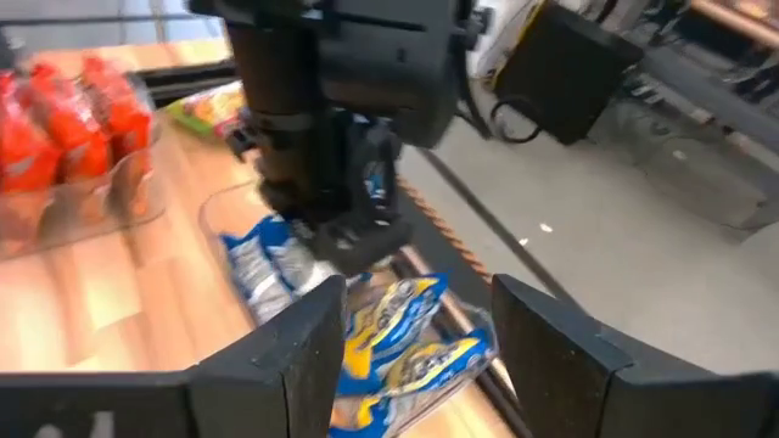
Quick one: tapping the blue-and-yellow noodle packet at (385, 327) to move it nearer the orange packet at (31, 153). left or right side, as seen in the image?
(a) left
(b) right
(b) right
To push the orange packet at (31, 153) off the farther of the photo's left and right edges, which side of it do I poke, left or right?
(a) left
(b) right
(a) left
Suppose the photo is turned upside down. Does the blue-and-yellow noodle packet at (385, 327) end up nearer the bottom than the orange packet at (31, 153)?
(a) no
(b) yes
(a) no
